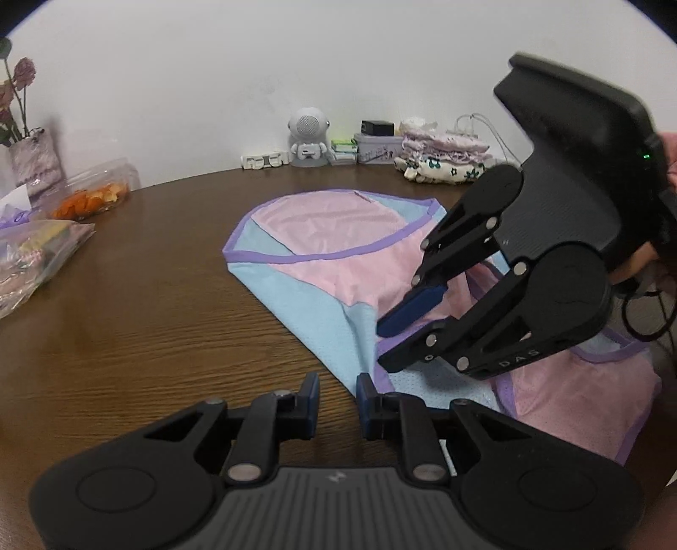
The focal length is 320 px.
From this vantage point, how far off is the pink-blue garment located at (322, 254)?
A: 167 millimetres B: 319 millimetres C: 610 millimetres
B

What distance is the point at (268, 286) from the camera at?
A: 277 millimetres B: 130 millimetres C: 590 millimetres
A

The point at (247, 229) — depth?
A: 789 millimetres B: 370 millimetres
B

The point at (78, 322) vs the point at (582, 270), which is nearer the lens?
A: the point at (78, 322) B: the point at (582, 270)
B

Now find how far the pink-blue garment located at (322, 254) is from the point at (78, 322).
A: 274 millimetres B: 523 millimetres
A

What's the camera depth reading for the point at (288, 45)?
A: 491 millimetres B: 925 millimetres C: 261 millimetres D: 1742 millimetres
A

